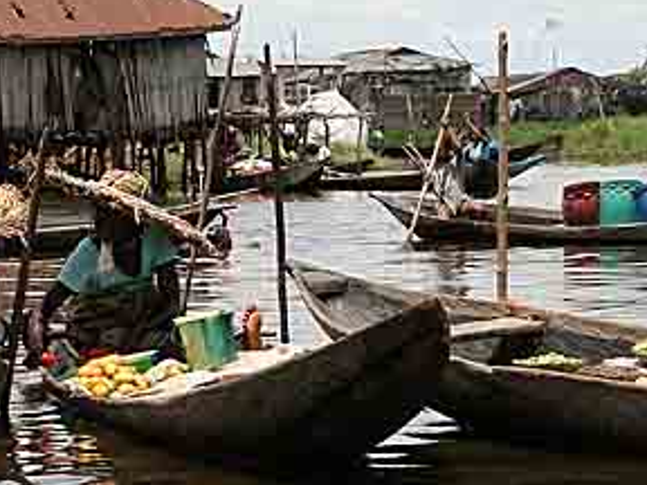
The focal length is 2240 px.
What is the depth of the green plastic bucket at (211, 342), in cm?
846.1
